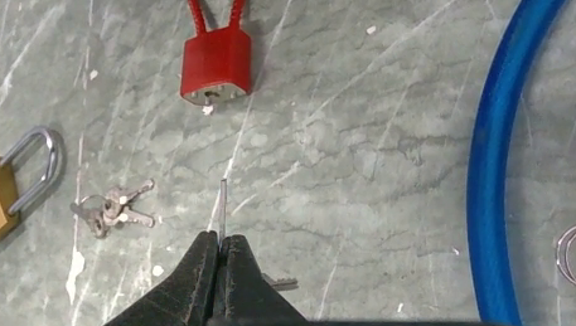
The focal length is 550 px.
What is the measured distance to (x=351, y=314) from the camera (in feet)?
0.759

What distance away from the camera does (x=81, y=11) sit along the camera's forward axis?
37.2 cm

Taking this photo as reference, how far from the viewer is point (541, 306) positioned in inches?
7.49

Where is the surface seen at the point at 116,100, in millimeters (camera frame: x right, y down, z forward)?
(-109, -40, 339)

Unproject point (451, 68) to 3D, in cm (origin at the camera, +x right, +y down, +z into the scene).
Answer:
(6.2, -3.6, 21.6)

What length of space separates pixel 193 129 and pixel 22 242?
0.636ft

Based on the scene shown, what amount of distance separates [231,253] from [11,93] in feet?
1.223

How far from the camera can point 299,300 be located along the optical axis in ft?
0.809

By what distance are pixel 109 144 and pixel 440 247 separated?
0.218 metres

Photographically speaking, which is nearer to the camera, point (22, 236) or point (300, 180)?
point (300, 180)

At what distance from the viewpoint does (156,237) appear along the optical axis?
0.306m

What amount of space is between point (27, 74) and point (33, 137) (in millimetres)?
56

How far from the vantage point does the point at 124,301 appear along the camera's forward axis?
31.8 centimetres

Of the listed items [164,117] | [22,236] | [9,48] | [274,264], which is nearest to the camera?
[274,264]

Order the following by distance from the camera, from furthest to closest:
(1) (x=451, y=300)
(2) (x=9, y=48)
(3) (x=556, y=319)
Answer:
(2) (x=9, y=48), (1) (x=451, y=300), (3) (x=556, y=319)

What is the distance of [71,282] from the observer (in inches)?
13.88

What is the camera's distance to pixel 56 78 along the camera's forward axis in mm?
384

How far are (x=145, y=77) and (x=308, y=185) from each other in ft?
0.443

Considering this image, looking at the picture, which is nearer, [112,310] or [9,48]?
[112,310]

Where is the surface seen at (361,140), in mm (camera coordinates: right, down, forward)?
(31, -10, 236)

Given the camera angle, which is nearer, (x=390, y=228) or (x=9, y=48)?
(x=390, y=228)

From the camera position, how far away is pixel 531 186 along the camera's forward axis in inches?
7.71

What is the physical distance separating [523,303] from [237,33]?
0.169 m
